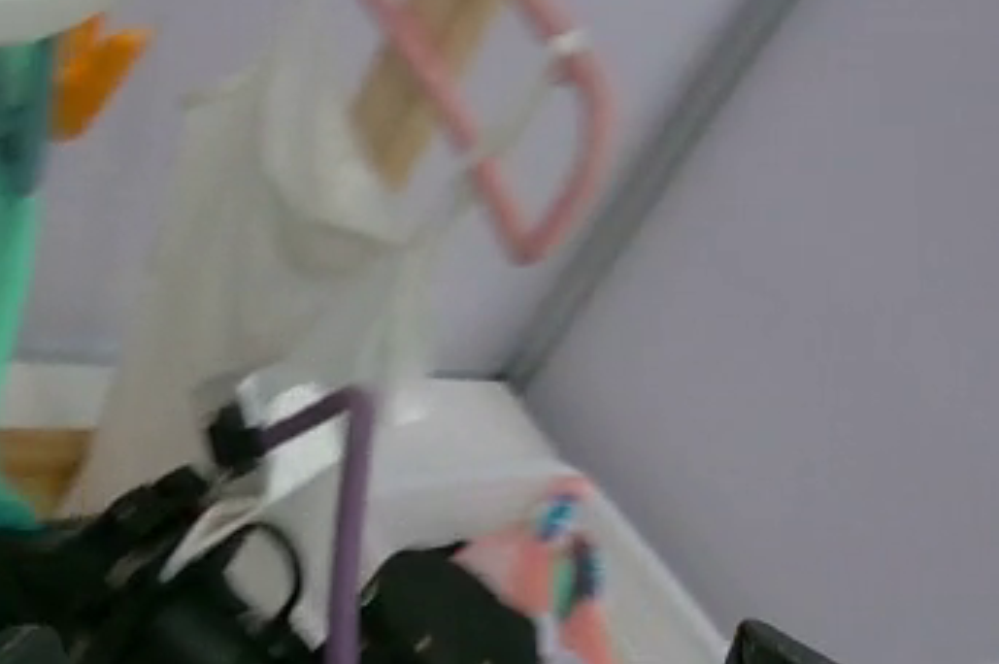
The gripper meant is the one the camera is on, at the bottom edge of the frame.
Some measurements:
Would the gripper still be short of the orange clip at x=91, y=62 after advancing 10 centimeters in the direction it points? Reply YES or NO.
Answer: YES
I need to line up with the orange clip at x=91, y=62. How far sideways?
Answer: The side offset from the fingertips to the orange clip at x=91, y=62 works out to 10 centimeters to the left.
